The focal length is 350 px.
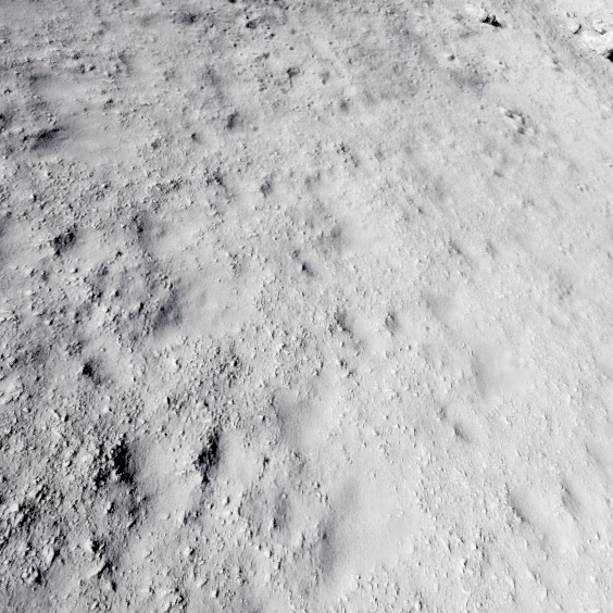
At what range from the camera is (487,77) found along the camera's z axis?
16504 millimetres

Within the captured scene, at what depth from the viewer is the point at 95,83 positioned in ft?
25.6

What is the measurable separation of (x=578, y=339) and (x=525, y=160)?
25.1 ft

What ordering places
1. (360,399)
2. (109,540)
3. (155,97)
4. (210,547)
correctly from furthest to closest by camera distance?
(155,97) > (360,399) > (210,547) > (109,540)

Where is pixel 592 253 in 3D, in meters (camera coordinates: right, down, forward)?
(8.31, -1.52, 9.98)

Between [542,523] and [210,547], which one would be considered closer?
[210,547]

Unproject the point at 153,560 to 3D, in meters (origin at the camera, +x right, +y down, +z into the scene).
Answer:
(-1.74, 2.90, 3.92)

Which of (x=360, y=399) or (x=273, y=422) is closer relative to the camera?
(x=273, y=422)

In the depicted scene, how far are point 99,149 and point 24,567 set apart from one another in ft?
22.1

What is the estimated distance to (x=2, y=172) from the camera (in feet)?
19.4

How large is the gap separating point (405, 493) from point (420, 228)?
6.24 metres

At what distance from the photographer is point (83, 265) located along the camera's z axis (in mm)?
5595

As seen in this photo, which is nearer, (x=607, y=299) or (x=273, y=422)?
(x=273, y=422)

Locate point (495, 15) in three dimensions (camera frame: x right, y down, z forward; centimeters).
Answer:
(1154, -1773, 2156)

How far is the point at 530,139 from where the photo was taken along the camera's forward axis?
1357cm

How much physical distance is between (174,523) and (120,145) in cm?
693

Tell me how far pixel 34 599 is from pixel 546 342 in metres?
9.32

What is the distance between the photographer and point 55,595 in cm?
349

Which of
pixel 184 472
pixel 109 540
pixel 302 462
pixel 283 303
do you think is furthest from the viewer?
pixel 283 303

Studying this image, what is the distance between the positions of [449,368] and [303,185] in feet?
17.7

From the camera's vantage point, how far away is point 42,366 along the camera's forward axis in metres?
4.62

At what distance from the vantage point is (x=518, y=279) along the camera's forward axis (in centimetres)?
862

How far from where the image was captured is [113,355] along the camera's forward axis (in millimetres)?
5032
